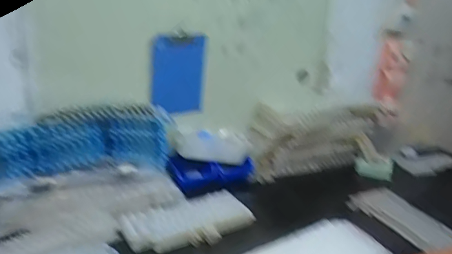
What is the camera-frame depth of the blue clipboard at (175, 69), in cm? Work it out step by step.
Edges: (178, 36), (178, 112)
True size across the line of sight ~ 21.0 cm
Size in the image = 112 - 36 = 76 px
Focal length ~ 440 px
Distance = focal length * true size / size in the image = 440 * 21.0 / 76 = 121.6 cm
